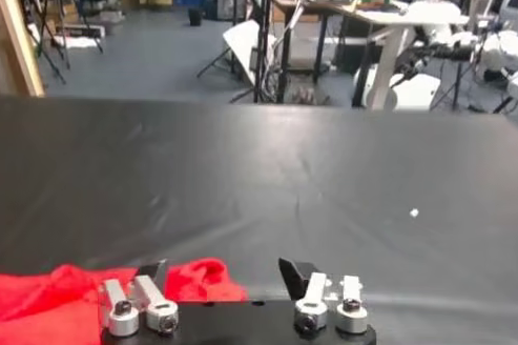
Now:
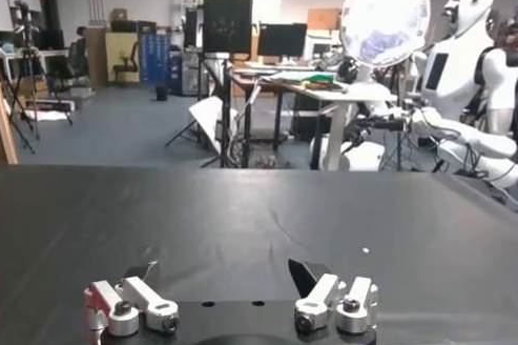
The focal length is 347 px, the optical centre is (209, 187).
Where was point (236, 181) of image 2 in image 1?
[266, 121]
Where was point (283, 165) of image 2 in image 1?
[321, 100]
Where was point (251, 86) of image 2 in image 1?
[292, 8]
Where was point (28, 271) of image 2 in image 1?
[24, 221]
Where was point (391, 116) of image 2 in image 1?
[457, 43]
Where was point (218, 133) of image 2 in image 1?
[253, 62]
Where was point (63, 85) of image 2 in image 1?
[93, 9]
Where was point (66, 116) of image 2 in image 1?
[96, 42]
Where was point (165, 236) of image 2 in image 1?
[177, 184]
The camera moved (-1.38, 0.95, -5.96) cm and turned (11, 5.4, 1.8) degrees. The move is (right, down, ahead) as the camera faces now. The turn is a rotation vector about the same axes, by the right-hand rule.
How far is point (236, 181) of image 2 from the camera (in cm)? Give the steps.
Match in image 1: (266, 121)
Lens distortion: small
Corrected for the turn = (266, 121) rotated by (-11, -5.4, -1.8) degrees = (231, 188)
Parallax in y = 188 - 181 = 7 px, too small to triangulate
Depth by eye ≈ 56.0 cm
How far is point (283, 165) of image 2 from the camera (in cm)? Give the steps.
Match in image 1: (321, 100)
Lens distortion: small
Corrected for the turn = (321, 100) rotated by (-11, -5.4, -1.8) degrees = (282, 167)
Parallax in y = 167 - 165 = 2 px, too small to triangulate
Depth by eye ≈ 299.9 cm
